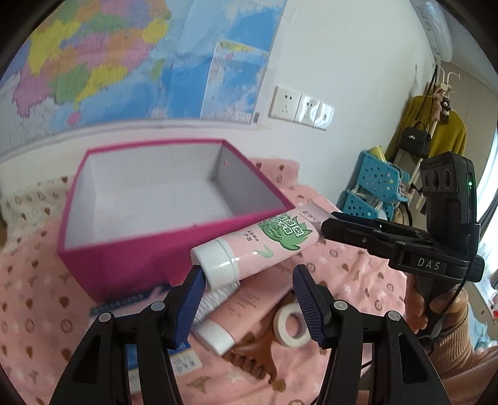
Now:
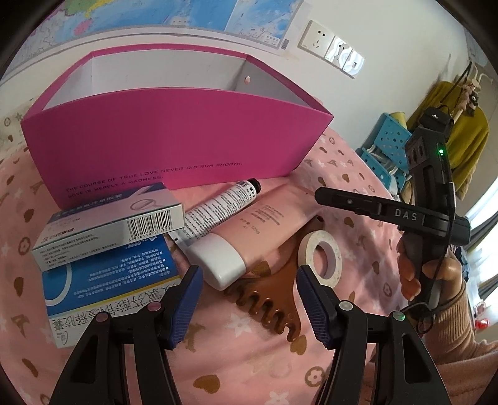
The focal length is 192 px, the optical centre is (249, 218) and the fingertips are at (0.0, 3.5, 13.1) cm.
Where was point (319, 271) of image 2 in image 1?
[294, 332]
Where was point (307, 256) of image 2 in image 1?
[280, 325]
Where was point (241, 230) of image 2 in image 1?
[228, 316]
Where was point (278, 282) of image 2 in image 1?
[260, 345]
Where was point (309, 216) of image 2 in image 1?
[285, 290]
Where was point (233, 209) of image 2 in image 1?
[223, 298]
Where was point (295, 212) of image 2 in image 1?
[272, 291]
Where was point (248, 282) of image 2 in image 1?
[238, 347]
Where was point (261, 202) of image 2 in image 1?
[244, 289]
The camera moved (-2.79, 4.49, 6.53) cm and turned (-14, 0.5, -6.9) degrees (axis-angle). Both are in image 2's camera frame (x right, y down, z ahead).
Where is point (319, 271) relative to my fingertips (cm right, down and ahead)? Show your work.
In image 1: (294, 332)
Lens distortion: large, but it mostly cancels out here
Corrected for the turn = (294, 332) rotated by (14, -0.5, 6.9) degrees = (278, 279)
Disparity in x = 278 - 319 = -41 px
Pixels from centre = 278 - 249 = 29 px
Depth = (focal length * move right - pixels from centre * move ahead) / disparity = (192 * (-2.79) - 29 * 6.53) / (-41) = (-535.68 - 189.37) / (-41) = -725.05 / (-41) = 17.7 cm
Right of the camera ≈ 6.9 cm
Down from the camera ≈ 5.2 cm
From the fingertips = (right, down, depth) - fingertips = (6.9, 5.2, 17.7) - (0.0, 3.5, 13.1) = (6.9, 1.7, 4.6) cm
Between the fingers? no
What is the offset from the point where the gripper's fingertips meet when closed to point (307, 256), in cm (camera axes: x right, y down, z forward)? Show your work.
In image 1: (280, 325)
Lens distortion: large, but it mostly cancels out here
Corrected for the turn = (280, 325) rotated by (14, -0.5, 6.9) degrees = (266, 272)
Disparity in x = 266 - 307 = -41 px
Pixels from centre = 266 - 249 = 17 px
Depth = (focal length * move right - pixels from centre * move ahead) / disparity = (192 * (-2.79) - 17 * 6.53) / (-41) = (-535.68 - 111.01) / (-41) = -646.69 / (-41) = 15.8 cm
Right of the camera ≈ 5.0 cm
Down from the camera ≈ 3.3 cm
From the fingertips = (right, down, depth) - fingertips = (5.0, 3.3, 15.8) - (0.0, 3.5, 13.1) = (5.0, -0.2, 2.7) cm
Between the fingers? no
